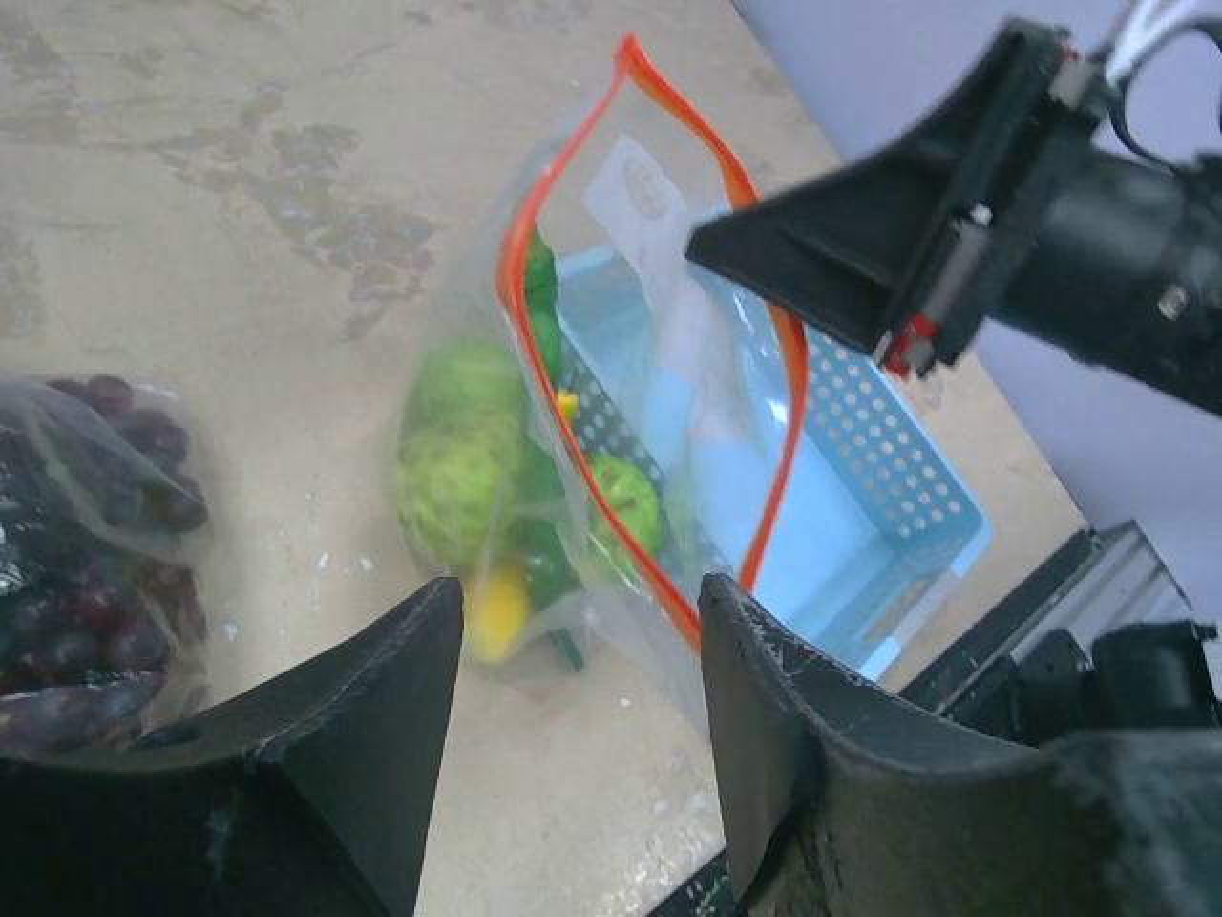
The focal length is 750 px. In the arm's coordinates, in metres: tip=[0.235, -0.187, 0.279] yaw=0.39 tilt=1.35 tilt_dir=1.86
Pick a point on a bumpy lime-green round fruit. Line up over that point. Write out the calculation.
Bumpy lime-green round fruit: at (625, 486)
Where the gripper would land: (372, 754)
Gap right in the image ≈ 0.091 m
Gap up in the image ≈ 0.122 m
Image right, in the arm's axes = (cos(yaw), sin(yaw)) = (cos(0.39), sin(0.39)) = (0.925, 0.380)
Image up, in the arm's axes = (-sin(yaw), cos(yaw)) = (-0.380, 0.925)
Move = gap right × image right + gap up × image up = 0.091 × (0.925, 0.380) + 0.122 × (-0.380, 0.925) = (0.038, 0.147) m
Goal = tip + move = (0.235, -0.187) + (0.038, 0.147) = (0.273, -0.040) m
Distance to move = √(0.038² + 0.147²) = 0.152 m
Lined up before the move (within 0.02 m)? 0.152 ≥ 0.02, so no
